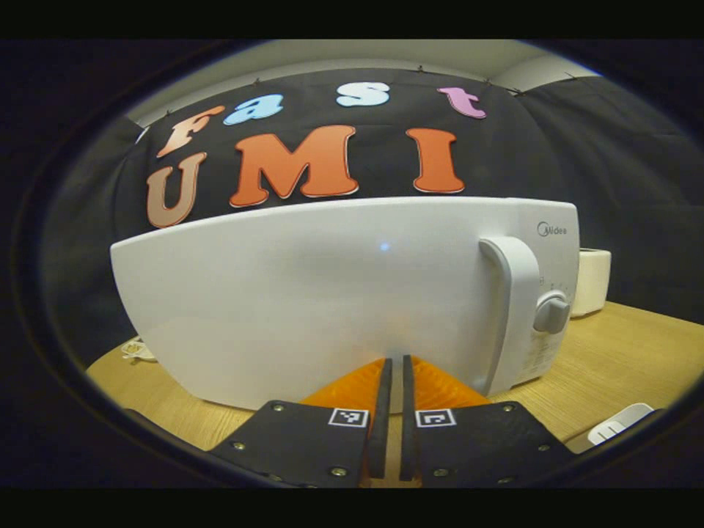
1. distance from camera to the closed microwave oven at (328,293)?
0.133 m
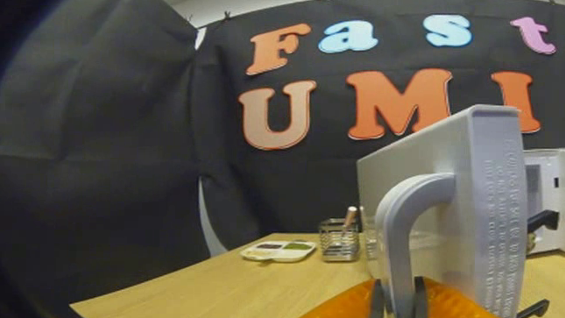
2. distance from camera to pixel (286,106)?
1.093 m
